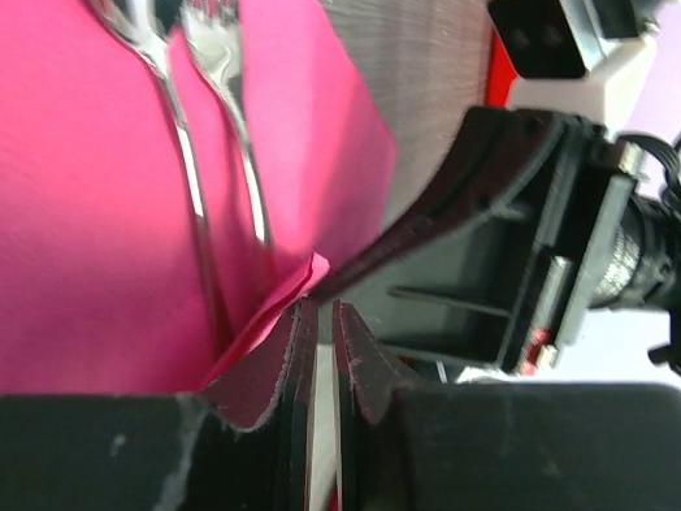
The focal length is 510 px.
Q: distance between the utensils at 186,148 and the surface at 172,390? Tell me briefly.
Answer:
Somewhere around 6.7 cm.
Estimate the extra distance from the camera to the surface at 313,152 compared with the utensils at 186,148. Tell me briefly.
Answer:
It's 6.5 cm farther away.
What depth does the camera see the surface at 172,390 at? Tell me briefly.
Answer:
It's 14.2 cm away.
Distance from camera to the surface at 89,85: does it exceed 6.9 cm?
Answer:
yes
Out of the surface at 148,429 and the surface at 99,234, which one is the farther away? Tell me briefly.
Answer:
The surface at 99,234 is further away.
